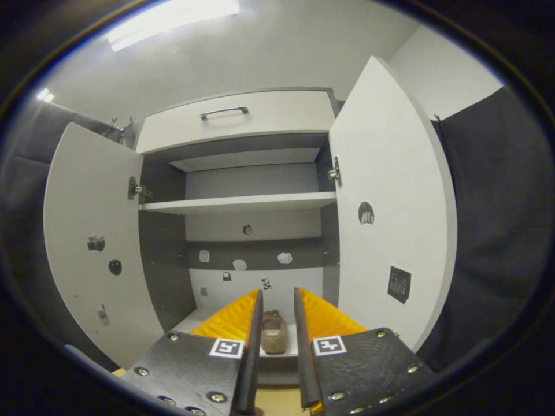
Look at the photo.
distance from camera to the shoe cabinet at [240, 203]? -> Approximately 37.5 centimetres
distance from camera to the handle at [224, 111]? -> Approximately 36.5 centimetres
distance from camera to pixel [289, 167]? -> Approximately 64.4 centimetres
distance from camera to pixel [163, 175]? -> Approximately 48.5 centimetres
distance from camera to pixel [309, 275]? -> Approximately 61.7 centimetres
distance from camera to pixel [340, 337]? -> Approximately 6.3 centimetres
